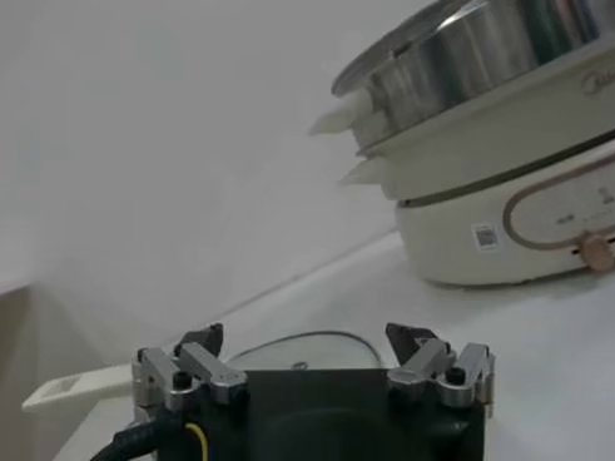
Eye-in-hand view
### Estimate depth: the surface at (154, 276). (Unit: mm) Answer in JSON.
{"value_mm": 696}

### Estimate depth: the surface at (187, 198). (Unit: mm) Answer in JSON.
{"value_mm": 689}

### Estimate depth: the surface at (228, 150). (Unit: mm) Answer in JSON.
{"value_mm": 691}

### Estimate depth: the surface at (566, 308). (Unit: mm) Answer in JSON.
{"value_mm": 280}

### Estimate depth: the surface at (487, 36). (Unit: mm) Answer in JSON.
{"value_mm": 284}

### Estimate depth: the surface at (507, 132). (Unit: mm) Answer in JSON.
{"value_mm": 294}

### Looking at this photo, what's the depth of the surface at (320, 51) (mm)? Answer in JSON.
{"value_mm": 695}

